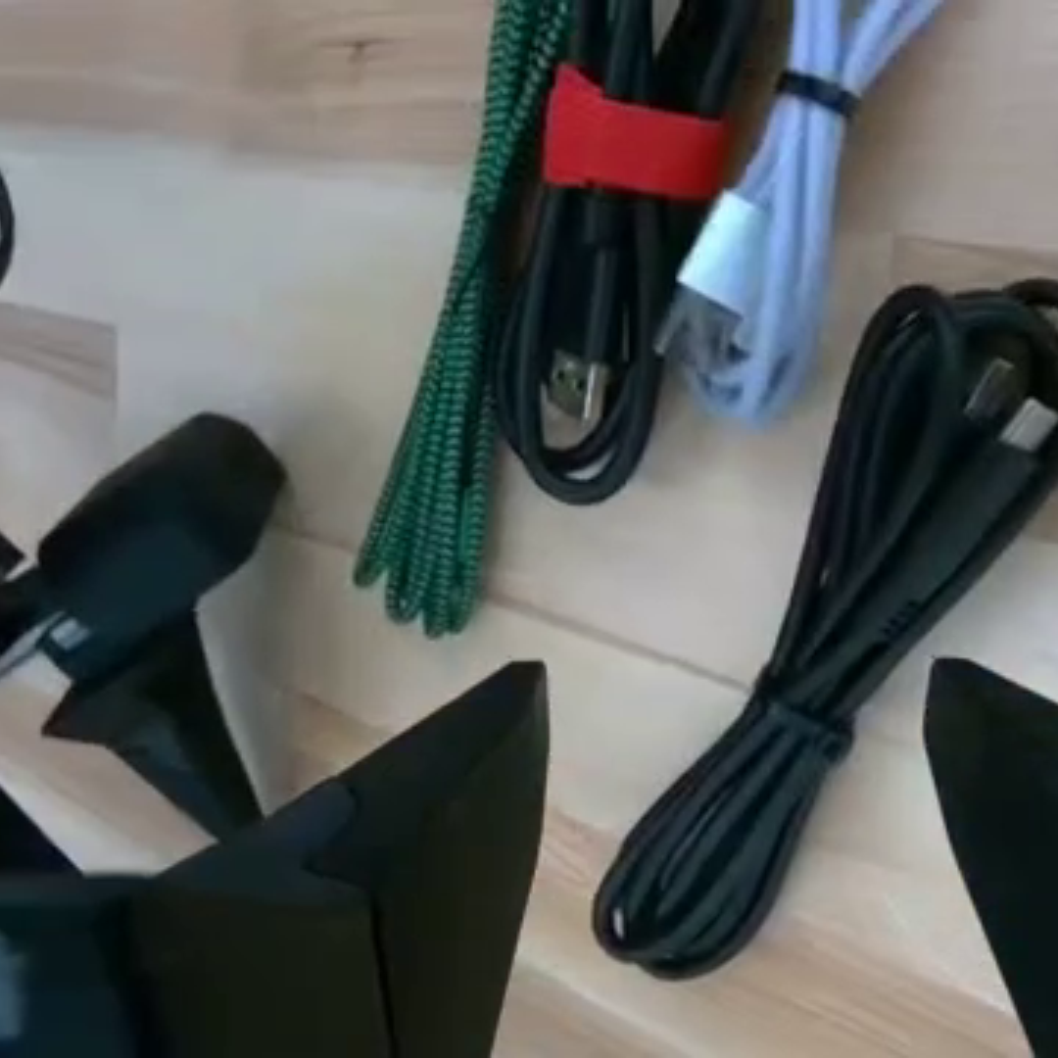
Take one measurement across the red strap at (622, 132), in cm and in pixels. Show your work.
Real span ≈ 3.2 cm
Edge pixels: (543, 123), (727, 146)
Span in pixels = √((727 - 543)² + (146 - 123)²) = 185 px
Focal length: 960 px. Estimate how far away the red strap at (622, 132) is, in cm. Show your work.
Distance = focal length × real span / span in pixels = 960 × 3.2 / 185 = 16.6 cm
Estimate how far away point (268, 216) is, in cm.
23.6
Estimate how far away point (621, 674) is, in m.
0.203
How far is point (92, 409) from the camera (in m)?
0.286
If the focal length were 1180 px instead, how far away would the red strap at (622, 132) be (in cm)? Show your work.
Distance = focal length × real span / span in pixels = 1180 × 3.2 / 185 = 20.4 cm
